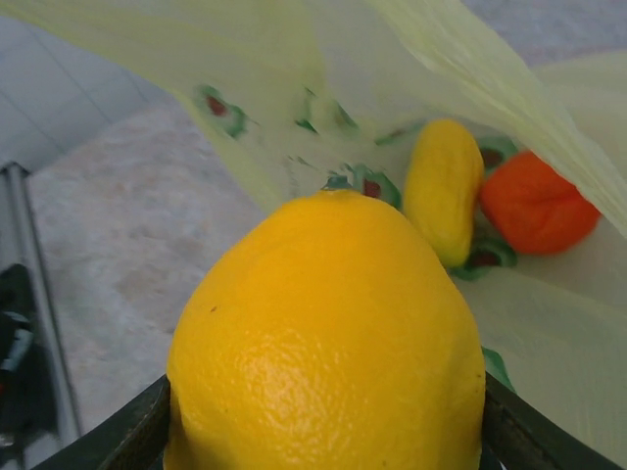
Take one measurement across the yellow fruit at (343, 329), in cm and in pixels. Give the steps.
Physical size ≈ 6.1 cm
Endpoints: (176, 329), (476, 329)
Apparent size = 476 − 176 = 300 px
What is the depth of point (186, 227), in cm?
38.4
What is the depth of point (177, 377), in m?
0.07
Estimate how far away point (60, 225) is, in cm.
43.7
